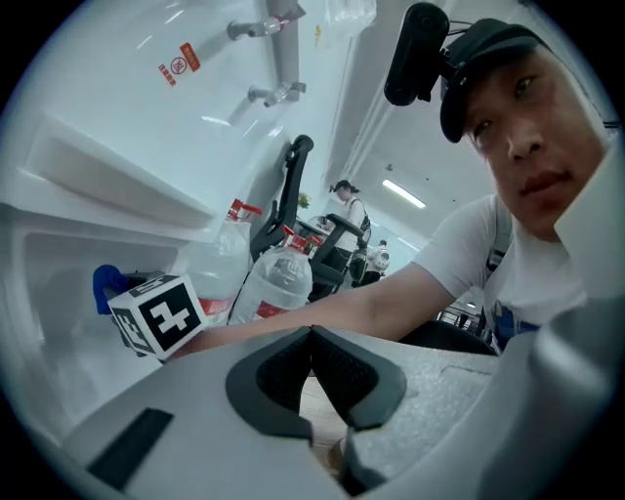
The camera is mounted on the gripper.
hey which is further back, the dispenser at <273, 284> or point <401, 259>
Point <401, 259>
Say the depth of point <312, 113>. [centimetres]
101.6 cm
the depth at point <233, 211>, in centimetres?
40.3 cm
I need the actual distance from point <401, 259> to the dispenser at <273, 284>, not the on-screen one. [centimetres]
533.6 cm
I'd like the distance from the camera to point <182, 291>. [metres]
0.117 m
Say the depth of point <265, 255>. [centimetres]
53.0 cm
